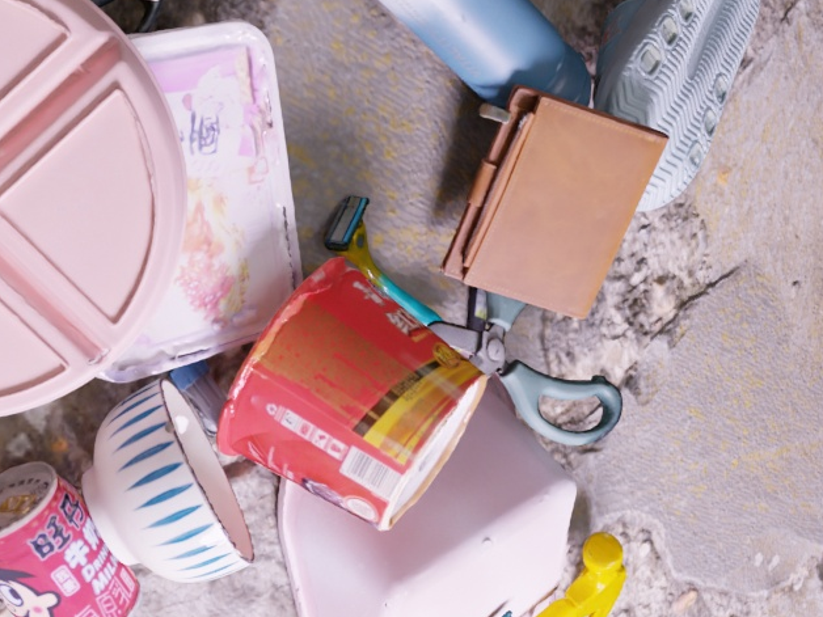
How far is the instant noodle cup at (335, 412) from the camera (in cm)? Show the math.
Opposite edges: (360, 270), (221, 452)
Actual size ~ 13.2 cm
Size in the image = sqrt((360 - 221)**2 + (452 - 270)**2) = 229 px
Focal length ~ 1200 px
Depth = focal length * actual size / size in the image = 1200 * 13.2 / 229 = 69.2 cm
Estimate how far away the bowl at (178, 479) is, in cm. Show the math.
Opposite edges: (123, 400), (213, 580)
Actual size ~ 11.3 cm
Size in the image = sqrt((213 - 123)**2 + (580 - 400)**2) = 201 px
Depth = focal length * actual size / size in the image = 1200 * 11.3 / 201 = 67.5 cm
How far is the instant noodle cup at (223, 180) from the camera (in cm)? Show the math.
Opposite edges: (226, 22), (191, 363)
Actual size ~ 18.5 cm
Size in the image = sqrt((226 - 191)**2 + (363 - 22)**2) = 343 px
Depth = focal length * actual size / size in the image = 1200 * 18.5 / 343 = 64.7 cm
